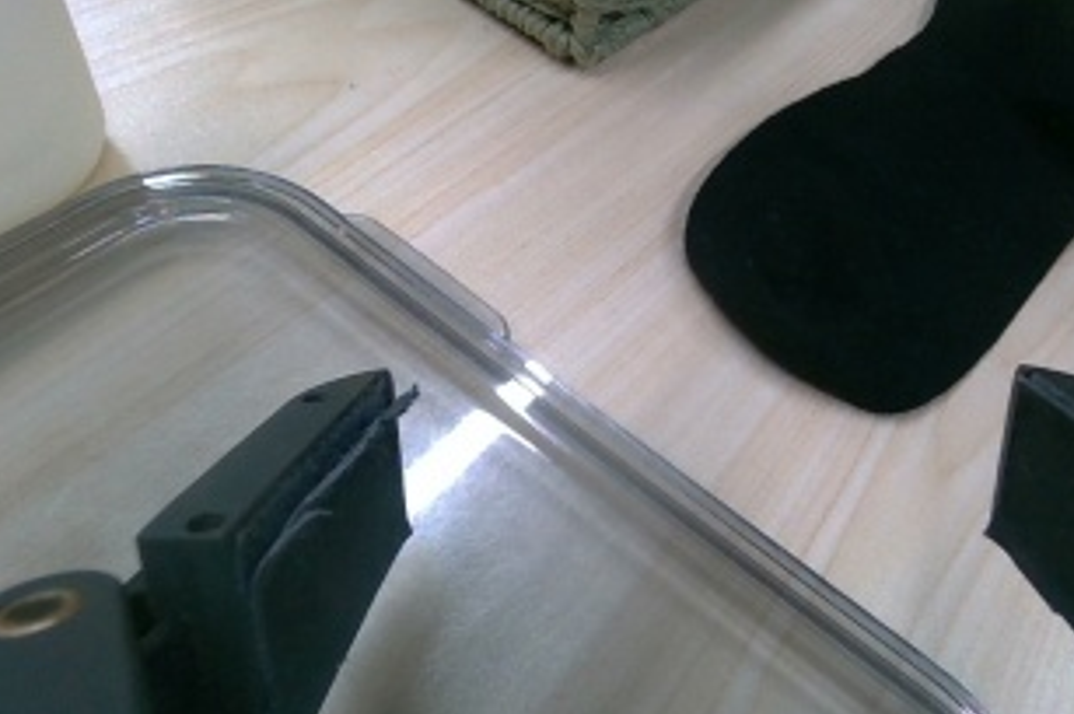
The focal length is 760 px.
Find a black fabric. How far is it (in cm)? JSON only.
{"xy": [890, 211], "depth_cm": 19.6}
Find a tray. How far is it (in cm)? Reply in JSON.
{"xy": [603, 638], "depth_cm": 12.6}
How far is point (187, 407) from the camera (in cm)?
13.1
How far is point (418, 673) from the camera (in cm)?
11.7
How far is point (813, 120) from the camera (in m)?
0.21
